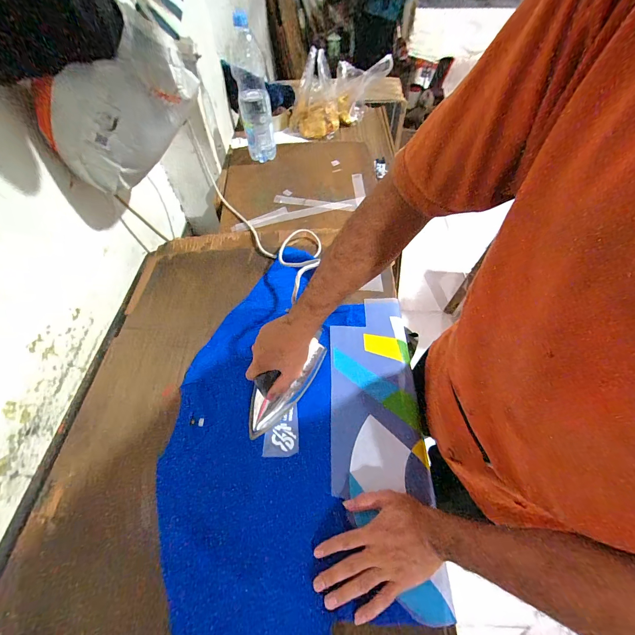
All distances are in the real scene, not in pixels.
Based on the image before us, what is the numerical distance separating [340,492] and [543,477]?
291 mm

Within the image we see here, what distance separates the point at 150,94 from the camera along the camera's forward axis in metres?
0.51

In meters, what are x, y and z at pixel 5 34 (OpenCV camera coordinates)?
(-0.399, -0.362, 0.390)

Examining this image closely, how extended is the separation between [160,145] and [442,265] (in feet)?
5.15

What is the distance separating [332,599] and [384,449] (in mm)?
351

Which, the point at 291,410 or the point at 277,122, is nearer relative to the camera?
the point at 291,410

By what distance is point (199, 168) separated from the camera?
0.97m

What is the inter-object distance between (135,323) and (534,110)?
0.74 meters

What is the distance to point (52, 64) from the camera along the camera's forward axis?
431mm

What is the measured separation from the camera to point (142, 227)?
2.763ft

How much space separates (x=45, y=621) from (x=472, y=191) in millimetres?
733

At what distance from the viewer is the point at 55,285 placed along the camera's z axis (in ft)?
1.94

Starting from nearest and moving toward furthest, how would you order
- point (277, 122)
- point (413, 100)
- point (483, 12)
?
1. point (277, 122)
2. point (483, 12)
3. point (413, 100)

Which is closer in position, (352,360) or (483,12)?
(352,360)

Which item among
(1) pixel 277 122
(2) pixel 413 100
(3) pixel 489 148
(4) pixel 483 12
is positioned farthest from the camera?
(2) pixel 413 100

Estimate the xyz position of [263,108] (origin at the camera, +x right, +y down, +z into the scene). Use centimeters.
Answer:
(-15.6, -60.4, 88.4)

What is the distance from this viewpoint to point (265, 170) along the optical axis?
987 millimetres

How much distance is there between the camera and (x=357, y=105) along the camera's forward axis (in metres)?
1.17

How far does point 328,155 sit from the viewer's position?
1.00 meters

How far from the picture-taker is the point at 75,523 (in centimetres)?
47.6

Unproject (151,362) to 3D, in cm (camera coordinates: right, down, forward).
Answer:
(-34.0, 9.3, 62.7)

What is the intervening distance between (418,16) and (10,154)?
2.06 m

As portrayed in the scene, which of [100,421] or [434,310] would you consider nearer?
[100,421]
